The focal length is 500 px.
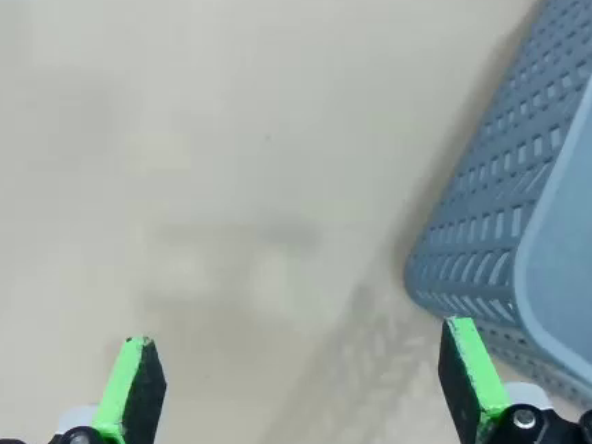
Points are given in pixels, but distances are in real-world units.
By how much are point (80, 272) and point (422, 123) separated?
0.199 meters

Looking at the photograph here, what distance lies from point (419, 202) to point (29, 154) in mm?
211

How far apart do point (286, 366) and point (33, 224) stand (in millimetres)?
149

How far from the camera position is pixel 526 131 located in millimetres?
190

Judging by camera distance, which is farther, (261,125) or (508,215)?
(261,125)

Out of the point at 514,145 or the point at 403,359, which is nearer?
the point at 514,145

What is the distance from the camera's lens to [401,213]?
26.4cm

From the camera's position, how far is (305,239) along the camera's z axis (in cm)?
25.5

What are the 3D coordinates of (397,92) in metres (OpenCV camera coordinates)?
(0.056, -0.072, 0.270)

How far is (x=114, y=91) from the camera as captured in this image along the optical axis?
0.814 ft

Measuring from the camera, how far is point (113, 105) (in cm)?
24.8

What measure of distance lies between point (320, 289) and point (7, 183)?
0.574 feet

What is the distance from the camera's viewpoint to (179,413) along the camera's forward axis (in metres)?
0.238

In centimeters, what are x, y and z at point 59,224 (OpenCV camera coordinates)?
(-12.1, 0.2, 23.8)

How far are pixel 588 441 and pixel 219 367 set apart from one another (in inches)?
7.52

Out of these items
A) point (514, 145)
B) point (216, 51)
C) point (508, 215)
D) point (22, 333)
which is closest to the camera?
point (508, 215)

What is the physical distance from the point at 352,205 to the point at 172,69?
0.393 ft

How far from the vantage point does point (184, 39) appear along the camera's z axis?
256 millimetres

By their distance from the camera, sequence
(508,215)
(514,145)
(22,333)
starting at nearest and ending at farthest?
(508,215) < (514,145) < (22,333)

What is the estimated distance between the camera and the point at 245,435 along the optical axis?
0.792ft

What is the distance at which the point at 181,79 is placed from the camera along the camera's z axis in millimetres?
254

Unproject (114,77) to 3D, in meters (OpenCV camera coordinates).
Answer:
(-0.097, -0.076, 0.249)

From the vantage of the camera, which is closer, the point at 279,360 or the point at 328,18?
the point at 279,360
